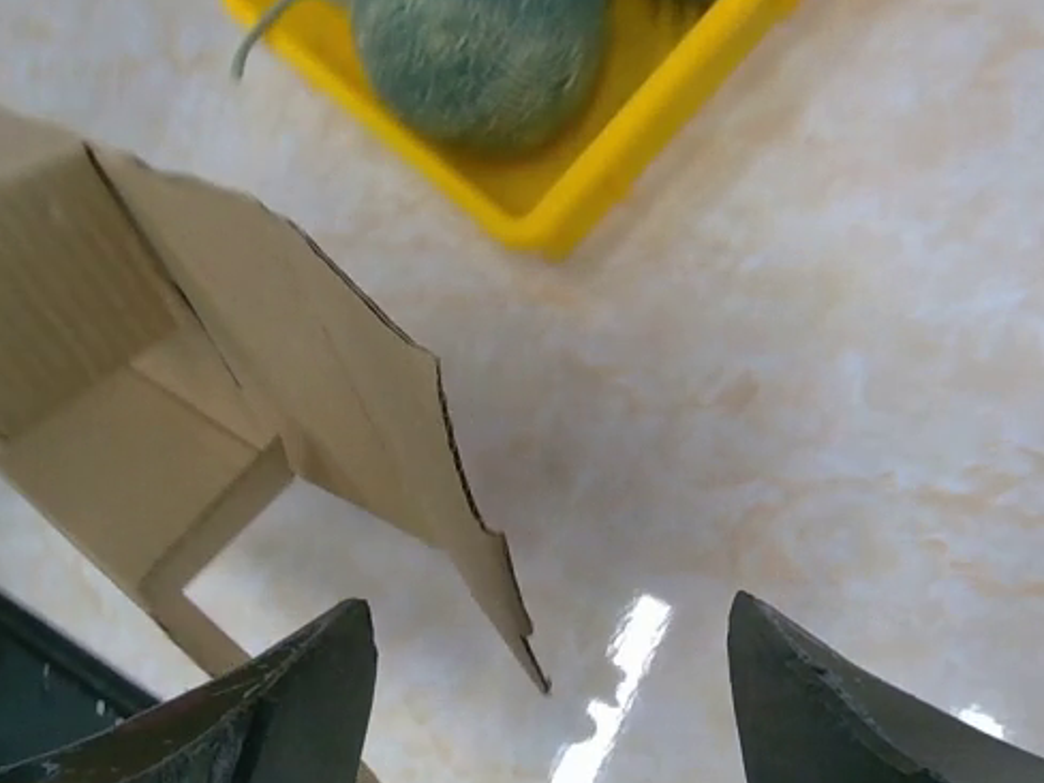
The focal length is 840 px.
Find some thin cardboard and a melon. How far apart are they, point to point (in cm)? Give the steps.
Thin cardboard: at (133, 334), depth: about 17.1 cm
Melon: at (484, 65), depth: about 35.6 cm
Difference across the image: about 16.1 cm
Depth difference = 35.6 - 17.1 = 18.5 cm
Distance = sqrt(difference across the image^2 + depth difference^2) = sqrt(16.1^2 + 18.5^2) = 24.5 cm
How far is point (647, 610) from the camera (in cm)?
39.8
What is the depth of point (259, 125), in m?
0.499
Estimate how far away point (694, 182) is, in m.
0.426
